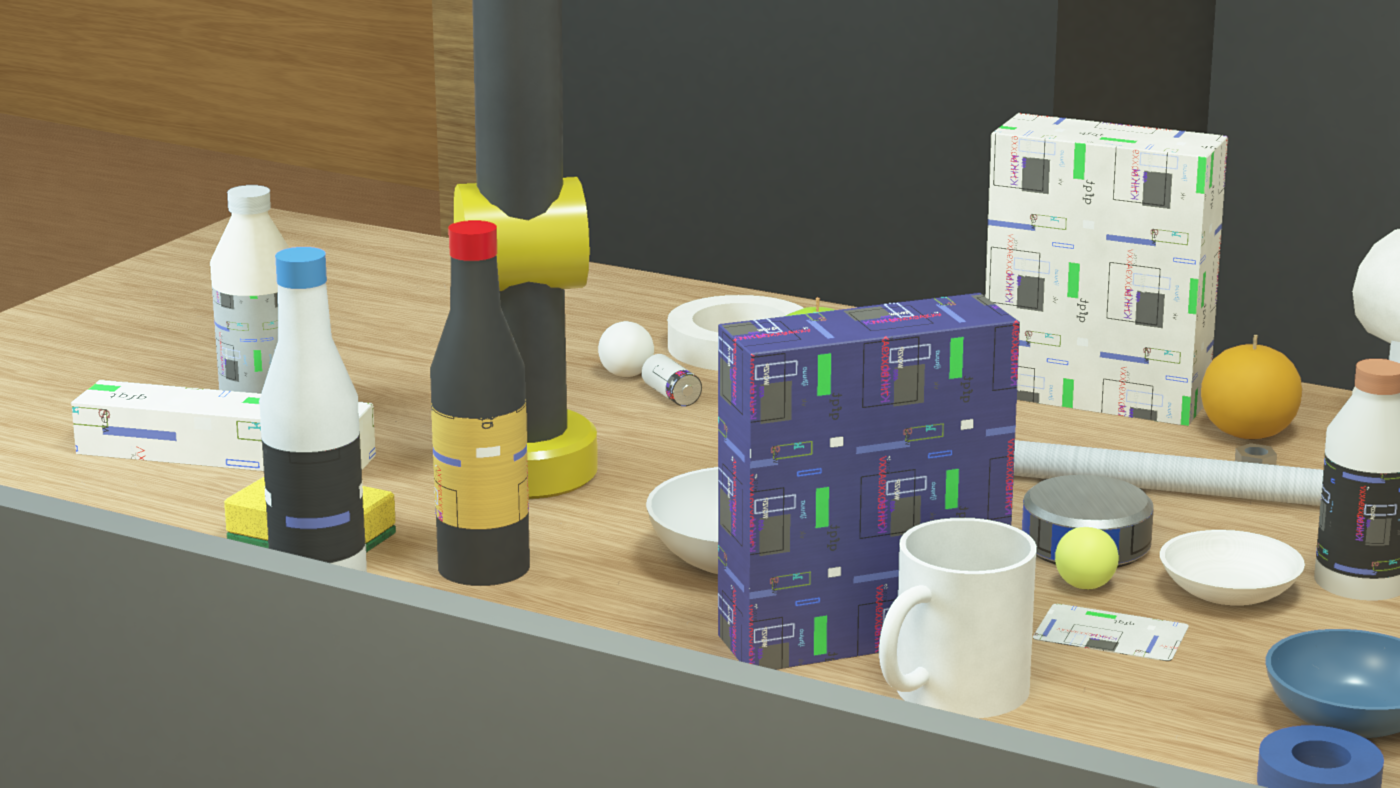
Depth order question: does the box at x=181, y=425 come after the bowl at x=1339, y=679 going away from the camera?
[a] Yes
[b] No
[a] Yes
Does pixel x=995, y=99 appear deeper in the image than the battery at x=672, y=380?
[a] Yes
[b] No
[a] Yes
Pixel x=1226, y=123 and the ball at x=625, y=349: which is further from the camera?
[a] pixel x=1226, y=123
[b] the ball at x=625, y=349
[a] pixel x=1226, y=123
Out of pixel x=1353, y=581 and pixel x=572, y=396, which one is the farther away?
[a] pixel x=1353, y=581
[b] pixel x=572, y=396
[b] pixel x=572, y=396
